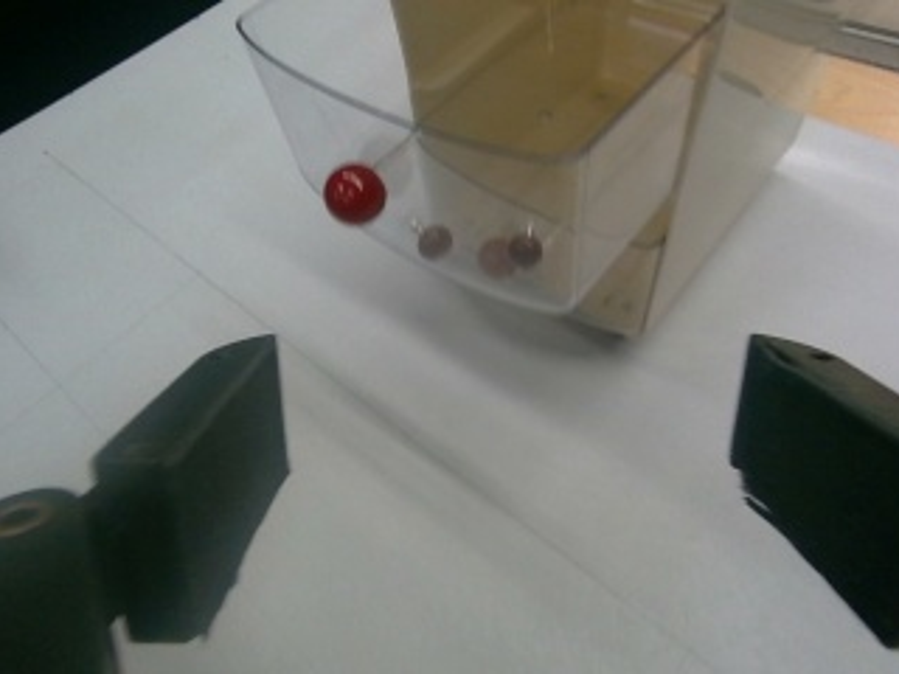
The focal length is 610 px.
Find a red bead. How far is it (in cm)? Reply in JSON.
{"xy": [352, 189], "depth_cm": 16.5}
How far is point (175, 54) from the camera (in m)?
0.488
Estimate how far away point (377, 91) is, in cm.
24.5
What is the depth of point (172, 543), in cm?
6.5
